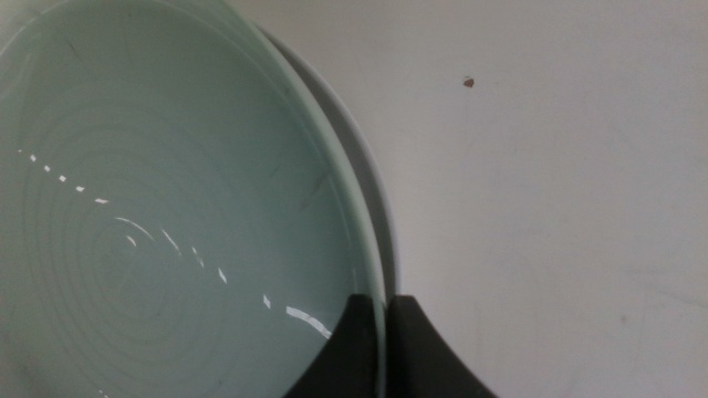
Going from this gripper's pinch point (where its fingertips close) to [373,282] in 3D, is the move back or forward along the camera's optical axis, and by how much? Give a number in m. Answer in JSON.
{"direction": "forward", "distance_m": 0.041}

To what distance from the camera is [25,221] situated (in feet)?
0.544

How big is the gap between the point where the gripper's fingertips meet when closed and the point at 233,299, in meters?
0.050

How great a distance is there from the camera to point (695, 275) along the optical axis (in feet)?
0.476

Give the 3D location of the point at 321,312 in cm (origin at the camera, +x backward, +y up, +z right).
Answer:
(-14.2, -3.1, -0.7)

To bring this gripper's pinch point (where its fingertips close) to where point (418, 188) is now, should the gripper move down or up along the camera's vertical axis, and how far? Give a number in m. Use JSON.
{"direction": "up", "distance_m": 0.036}

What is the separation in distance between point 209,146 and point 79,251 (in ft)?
0.190

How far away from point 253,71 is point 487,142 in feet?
0.243

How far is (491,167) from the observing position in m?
0.157

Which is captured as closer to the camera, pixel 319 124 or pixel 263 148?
pixel 263 148

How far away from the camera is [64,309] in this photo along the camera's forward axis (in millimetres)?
165

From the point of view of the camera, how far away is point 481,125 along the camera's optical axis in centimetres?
15.7

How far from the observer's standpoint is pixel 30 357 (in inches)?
6.86

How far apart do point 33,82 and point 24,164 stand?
2.7 cm

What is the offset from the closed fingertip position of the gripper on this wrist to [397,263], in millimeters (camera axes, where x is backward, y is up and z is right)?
(-48, 11, 10)

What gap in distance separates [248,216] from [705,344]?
0.138 meters

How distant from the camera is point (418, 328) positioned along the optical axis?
3.87 inches

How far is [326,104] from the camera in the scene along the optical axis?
170mm

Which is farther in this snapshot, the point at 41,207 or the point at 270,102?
the point at 41,207

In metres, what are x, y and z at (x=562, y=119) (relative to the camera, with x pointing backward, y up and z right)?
(-0.151, 0.025, 0.065)

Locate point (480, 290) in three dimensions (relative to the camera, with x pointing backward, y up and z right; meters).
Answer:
(-0.161, -0.028, 0.043)

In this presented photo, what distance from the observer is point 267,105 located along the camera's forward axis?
13.9 centimetres

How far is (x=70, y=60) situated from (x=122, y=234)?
56 millimetres

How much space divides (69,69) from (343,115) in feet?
0.284
